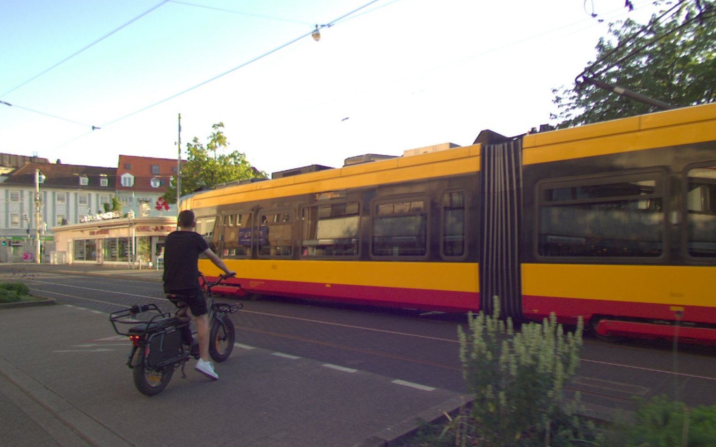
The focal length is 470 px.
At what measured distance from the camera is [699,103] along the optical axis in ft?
19.9

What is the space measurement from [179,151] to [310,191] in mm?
24951

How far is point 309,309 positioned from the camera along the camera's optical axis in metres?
10.9

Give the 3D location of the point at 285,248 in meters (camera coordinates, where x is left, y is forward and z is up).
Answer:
(1.81, 11.75, -0.63)

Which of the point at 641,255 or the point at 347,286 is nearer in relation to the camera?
the point at 641,255

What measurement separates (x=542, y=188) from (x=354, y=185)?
410 cm

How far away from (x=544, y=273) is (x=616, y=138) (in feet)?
7.31

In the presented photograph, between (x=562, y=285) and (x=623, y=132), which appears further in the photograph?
(x=562, y=285)

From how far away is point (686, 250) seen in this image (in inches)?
235

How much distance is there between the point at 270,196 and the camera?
1242 centimetres

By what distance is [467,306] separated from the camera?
821cm

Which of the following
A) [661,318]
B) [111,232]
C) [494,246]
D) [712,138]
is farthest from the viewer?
[111,232]

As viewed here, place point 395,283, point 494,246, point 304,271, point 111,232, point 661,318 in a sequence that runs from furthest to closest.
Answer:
point 111,232
point 304,271
point 395,283
point 494,246
point 661,318

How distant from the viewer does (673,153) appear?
612 centimetres

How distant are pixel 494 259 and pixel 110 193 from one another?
81.3 m

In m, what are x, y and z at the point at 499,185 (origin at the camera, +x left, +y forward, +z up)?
(-2.43, 7.92, 0.63)

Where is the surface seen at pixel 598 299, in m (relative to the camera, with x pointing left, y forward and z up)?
(-3.54, 6.69, -1.09)

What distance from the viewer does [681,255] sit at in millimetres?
5976

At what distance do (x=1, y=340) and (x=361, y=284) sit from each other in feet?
20.7

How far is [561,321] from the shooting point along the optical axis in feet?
27.5

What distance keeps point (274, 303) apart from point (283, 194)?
2778 millimetres

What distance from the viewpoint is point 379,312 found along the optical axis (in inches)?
401

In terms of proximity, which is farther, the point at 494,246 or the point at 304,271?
the point at 304,271
